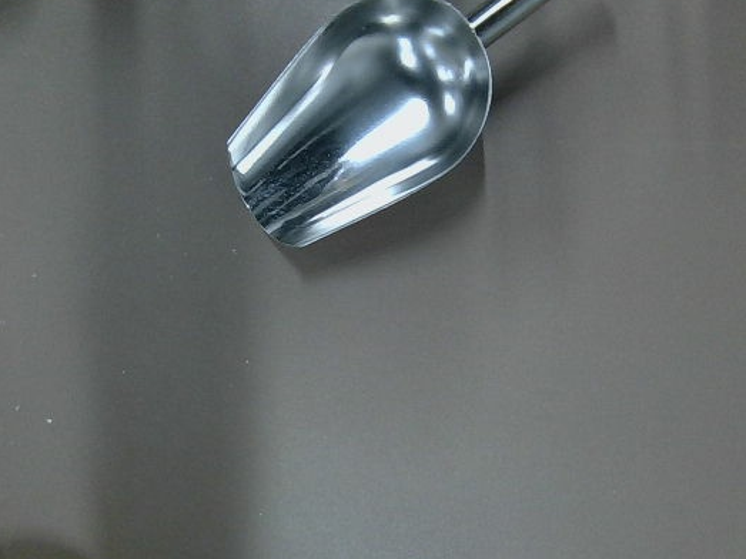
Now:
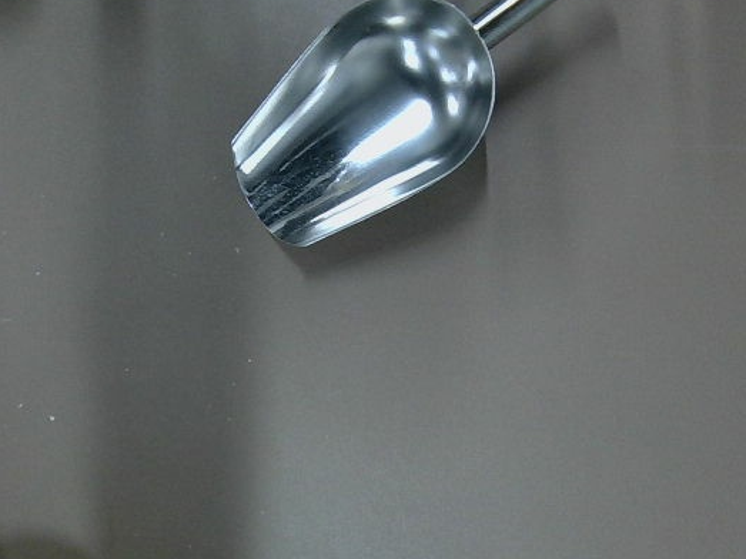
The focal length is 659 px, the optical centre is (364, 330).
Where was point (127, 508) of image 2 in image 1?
[125, 510]
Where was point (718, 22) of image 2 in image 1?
[716, 18]
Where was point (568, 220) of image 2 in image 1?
[566, 218]
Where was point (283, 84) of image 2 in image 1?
[278, 84]
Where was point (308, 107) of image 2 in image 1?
[304, 106]
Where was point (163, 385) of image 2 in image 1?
[160, 387]
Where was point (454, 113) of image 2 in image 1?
[451, 112]
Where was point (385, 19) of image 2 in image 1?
[381, 17]
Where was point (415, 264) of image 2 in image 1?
[413, 264]
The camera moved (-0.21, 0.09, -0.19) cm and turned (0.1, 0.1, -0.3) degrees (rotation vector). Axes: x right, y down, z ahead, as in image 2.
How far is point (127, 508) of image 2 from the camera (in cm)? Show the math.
Same point in image 1: (125, 510)
Lens distortion: small
Without the rotation = (125, 510) rotated by (-0.1, -0.1, 0.3) degrees = (123, 510)
Shift in x = 123 − 127 = -4 px, too small to triangulate
Depth by eye ≈ 37.8 cm
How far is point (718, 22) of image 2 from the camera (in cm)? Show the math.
Same point in image 1: (716, 18)
Lens distortion: small
Without the rotation = (716, 18) rotated by (-0.1, -0.1, 0.3) degrees = (716, 22)
Shift in x = 716 − 718 = -2 px, too small to triangulate
Depth by eye ≈ 36.5 cm
